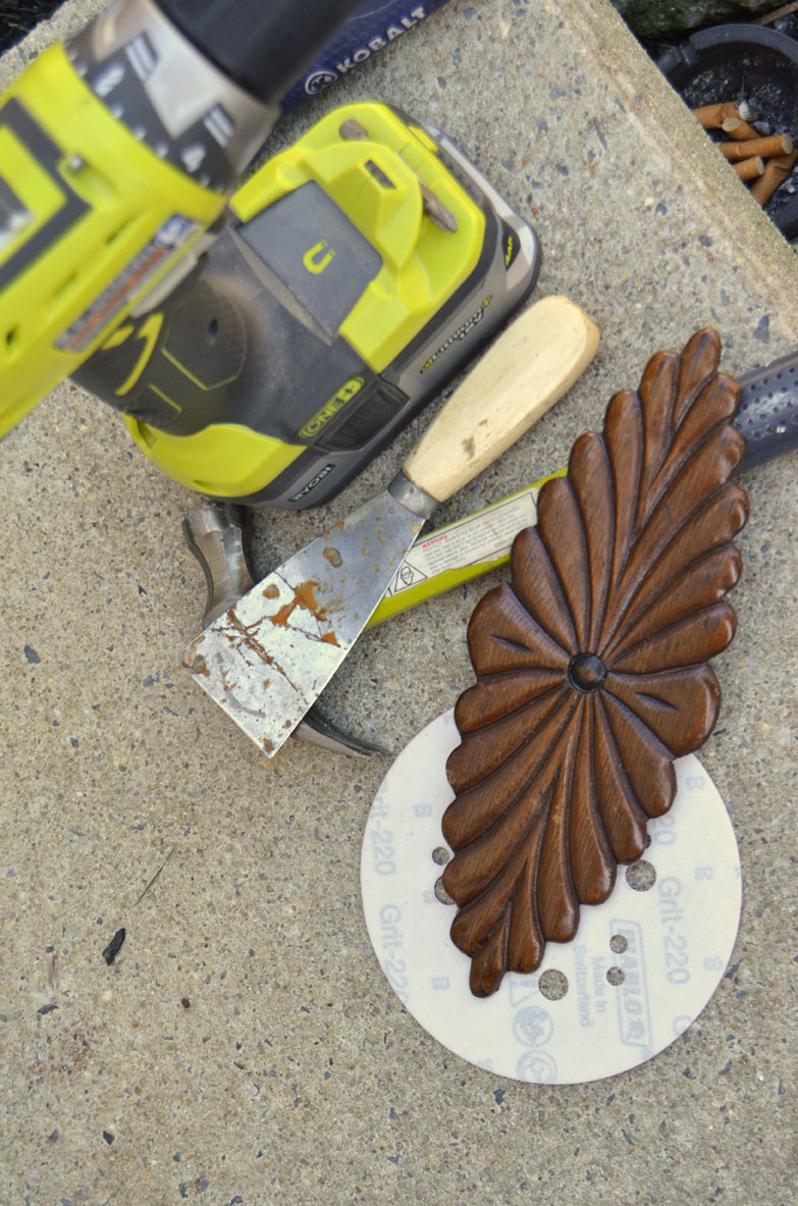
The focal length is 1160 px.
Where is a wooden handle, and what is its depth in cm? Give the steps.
Pixel: (502, 396)
Opposite edges: (421, 487), (582, 311)
Apparent size = √((582 − 421)² + (487 − 311)²) = 239 px
Actual size ≈ 7.8 cm
Distance = focal length × actual size / apparent size = 1160 × 7.8 / 239 = 37.9 cm
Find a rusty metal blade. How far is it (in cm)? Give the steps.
Pixel: (302, 621)
Opposite edges: (224, 711), (401, 503)
Apparent size = √((401 − 224)² + (711 − 503)²) = 273 px
Actual size ≈ 9.2 cm
Distance = focal length × actual size / apparent size = 1160 × 9.2 / 273 = 39.1 cm
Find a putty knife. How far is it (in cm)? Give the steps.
Pixel: (382, 532)
Opposite edges: (226, 710), (578, 308)
Apparent size = √((578 − 226)² + (710 − 308)²) = 534 px
Actual size ≈ 18.0 cm
Distance = focal length × actual size / apparent size = 1160 × 18.0 / 534 = 39.1 cm
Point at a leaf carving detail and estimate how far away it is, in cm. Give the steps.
Pixel: (593, 663)
Opposite edges: (482, 995), (709, 334)
Apparent size = √((709 − 482)² + (995 − 334)²) = 699 px
Actual size ≈ 22.0 cm
Distance = focal length × actual size / apparent size = 1160 × 22.0 / 699 = 36.5 cm
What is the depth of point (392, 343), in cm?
36.1
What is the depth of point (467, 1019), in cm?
39.4
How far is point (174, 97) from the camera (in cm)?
25.2
